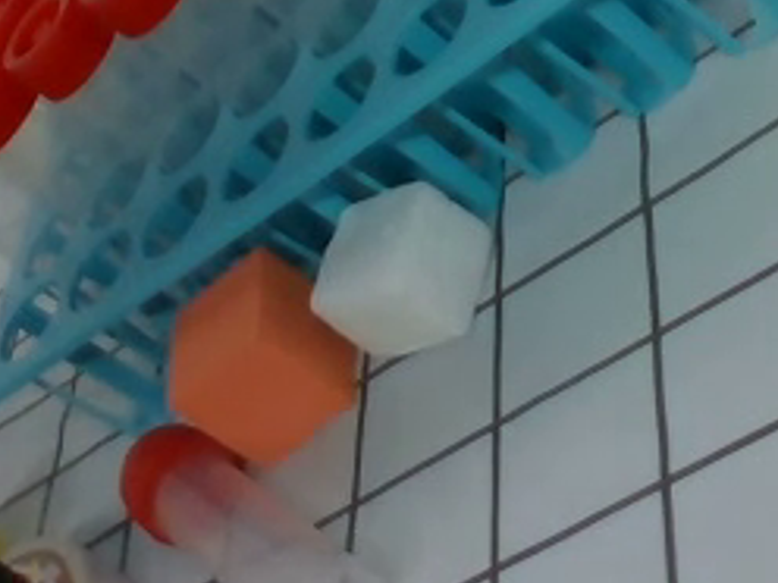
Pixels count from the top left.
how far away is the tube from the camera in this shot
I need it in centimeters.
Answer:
41.9 cm
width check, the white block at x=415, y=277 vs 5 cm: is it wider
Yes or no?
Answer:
no
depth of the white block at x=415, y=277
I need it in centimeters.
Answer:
42.8 cm
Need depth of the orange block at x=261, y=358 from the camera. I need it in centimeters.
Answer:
44.1 cm
